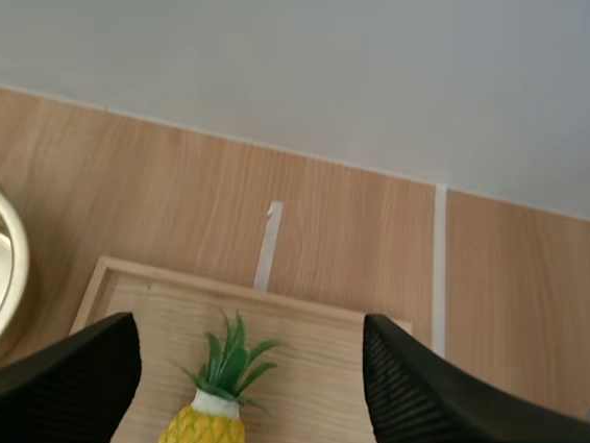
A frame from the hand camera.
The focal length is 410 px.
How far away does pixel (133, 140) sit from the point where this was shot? 39.7 centimeters
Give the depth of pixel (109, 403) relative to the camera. 9.8 centimeters
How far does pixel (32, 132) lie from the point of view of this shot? 38.5 centimeters
